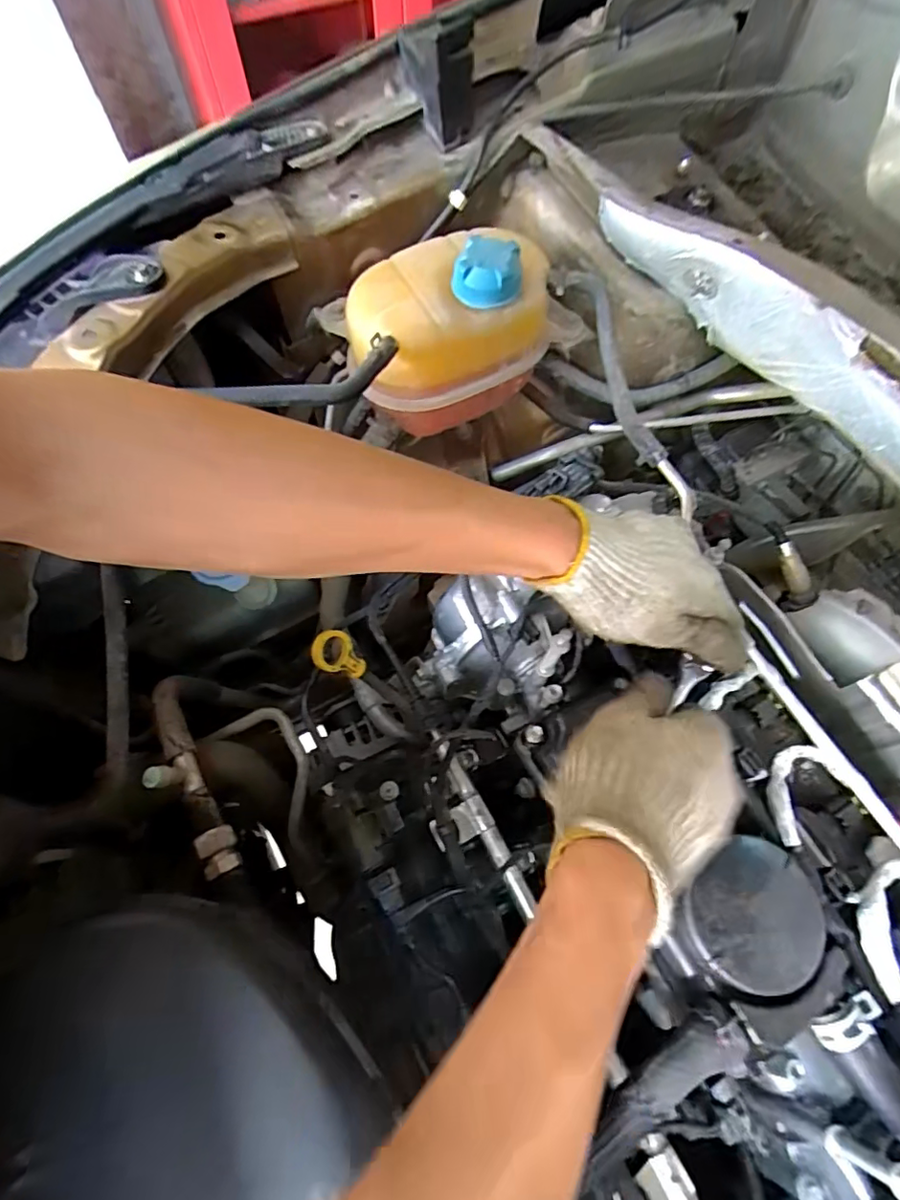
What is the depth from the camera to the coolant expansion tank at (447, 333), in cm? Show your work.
Opposite edges: (447, 234), (447, 430)
Physical size parallel to the image plane ≈ 16.1 cm
Size in the image = 430 - 234 = 196 px
Focal length ≈ 550 px
Distance = focal length * physical size / size in the image = 550 * 16.1 / 196 = 45.2 cm
